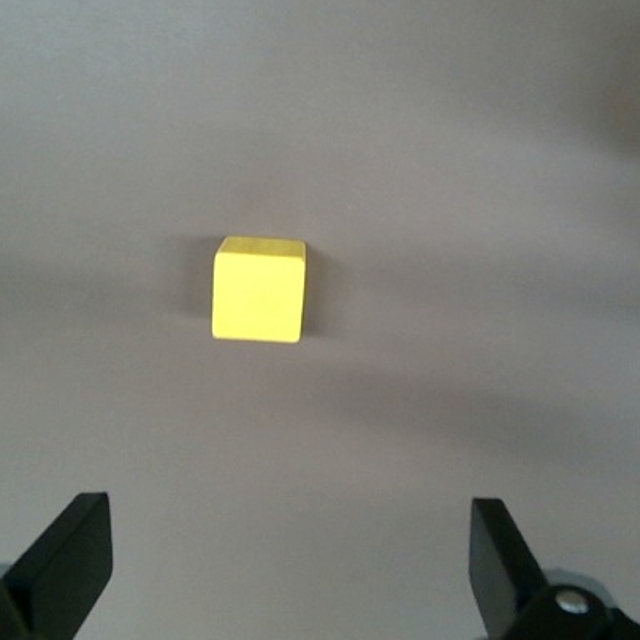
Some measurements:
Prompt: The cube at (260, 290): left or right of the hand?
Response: left

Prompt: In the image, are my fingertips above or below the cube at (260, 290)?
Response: below

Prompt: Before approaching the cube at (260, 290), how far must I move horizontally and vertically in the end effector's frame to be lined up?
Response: left by 3.0 centimetres, up by 3.8 centimetres

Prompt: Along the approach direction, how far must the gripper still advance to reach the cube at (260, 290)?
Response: approx. 18.5 centimetres

